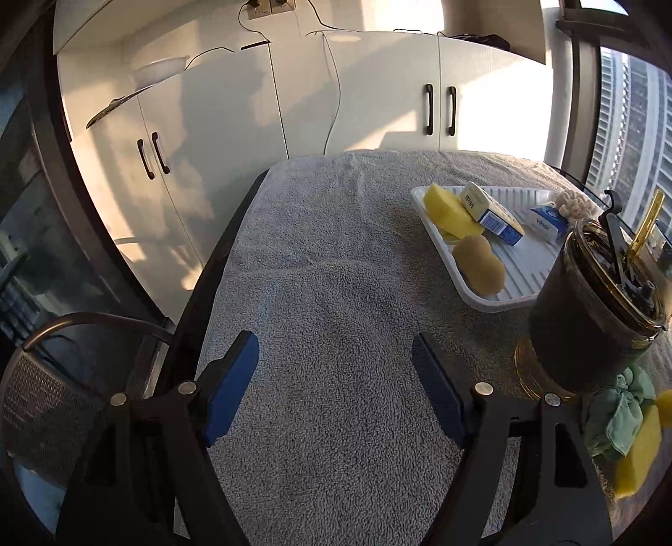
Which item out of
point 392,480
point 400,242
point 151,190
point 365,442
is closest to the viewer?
point 392,480

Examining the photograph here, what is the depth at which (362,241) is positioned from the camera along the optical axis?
0.918 feet

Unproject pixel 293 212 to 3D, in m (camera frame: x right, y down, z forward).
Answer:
(-0.054, -0.076, 0.344)

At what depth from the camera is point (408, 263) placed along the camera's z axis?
248 mm

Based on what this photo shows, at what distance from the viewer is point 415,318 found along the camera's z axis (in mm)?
194

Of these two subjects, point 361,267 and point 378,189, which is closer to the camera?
point 361,267

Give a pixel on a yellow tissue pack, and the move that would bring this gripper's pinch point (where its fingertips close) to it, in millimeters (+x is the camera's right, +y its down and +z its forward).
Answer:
(492, 208), offset (158, -95, 89)

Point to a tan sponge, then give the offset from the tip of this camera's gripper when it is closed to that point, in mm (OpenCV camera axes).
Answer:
[479,263], offset (124, -39, 66)

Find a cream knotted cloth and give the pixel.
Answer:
(573, 202)

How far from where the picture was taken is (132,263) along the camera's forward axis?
82.7 cm

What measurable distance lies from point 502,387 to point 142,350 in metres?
1.293

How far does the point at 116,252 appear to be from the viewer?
30.45 inches

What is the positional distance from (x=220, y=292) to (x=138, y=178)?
2.169 feet

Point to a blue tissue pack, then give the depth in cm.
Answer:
(546, 221), 23.9 cm

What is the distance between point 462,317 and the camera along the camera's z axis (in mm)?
193

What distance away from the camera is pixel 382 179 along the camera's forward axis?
1.312 feet

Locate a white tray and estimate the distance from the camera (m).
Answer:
(521, 277), 0.213 m

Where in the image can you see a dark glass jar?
(588,315)

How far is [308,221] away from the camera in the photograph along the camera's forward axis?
324 millimetres

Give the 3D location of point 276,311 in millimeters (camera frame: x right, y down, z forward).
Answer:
(-50, 37, 222)

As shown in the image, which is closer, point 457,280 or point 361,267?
point 457,280

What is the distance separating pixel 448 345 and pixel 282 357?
0.125m

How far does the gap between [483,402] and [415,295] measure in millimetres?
156
